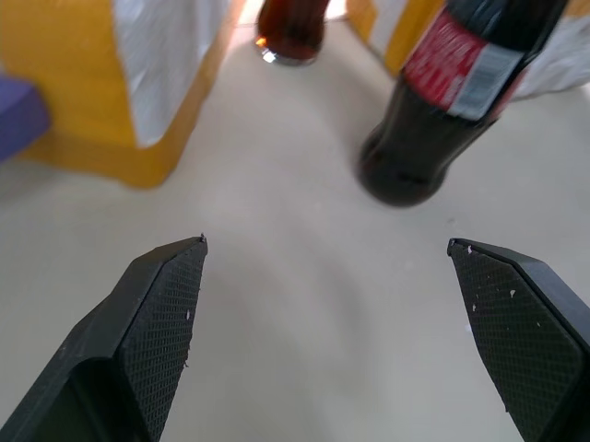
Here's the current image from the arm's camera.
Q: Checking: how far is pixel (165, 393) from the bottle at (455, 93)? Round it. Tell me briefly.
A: About 16 cm, straight-line.
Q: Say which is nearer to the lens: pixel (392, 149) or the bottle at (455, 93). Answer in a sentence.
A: Pretty sure it's the bottle at (455, 93).
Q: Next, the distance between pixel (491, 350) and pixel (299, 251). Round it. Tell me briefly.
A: Best guess: 13 cm.
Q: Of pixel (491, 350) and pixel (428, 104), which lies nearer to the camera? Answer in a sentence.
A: The closer one is pixel (491, 350).
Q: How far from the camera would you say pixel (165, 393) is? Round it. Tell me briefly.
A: 7 cm or so.
